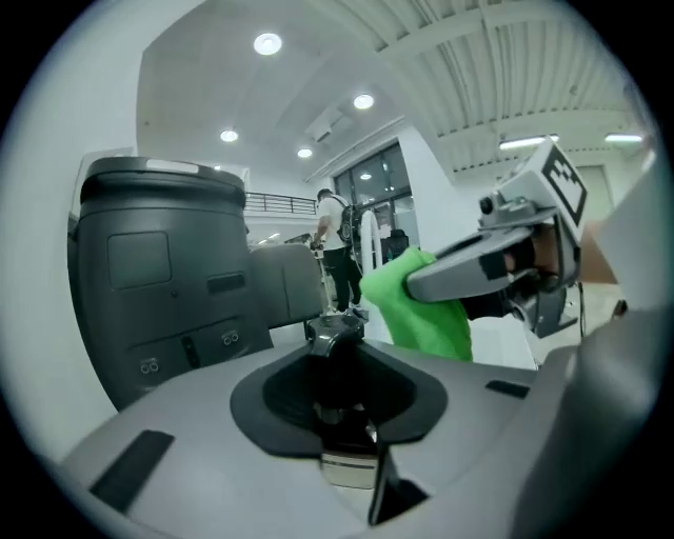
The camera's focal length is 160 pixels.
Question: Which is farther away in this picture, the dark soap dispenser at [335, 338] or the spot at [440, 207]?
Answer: the spot at [440, 207]

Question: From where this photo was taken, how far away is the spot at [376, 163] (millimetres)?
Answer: 4922mm

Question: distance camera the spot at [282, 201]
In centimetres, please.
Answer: 577.0cm

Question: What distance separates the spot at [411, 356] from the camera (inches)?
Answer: 2.9in

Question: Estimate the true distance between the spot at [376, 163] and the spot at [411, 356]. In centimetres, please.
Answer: 621.9cm

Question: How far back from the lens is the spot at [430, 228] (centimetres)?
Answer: 409.6cm

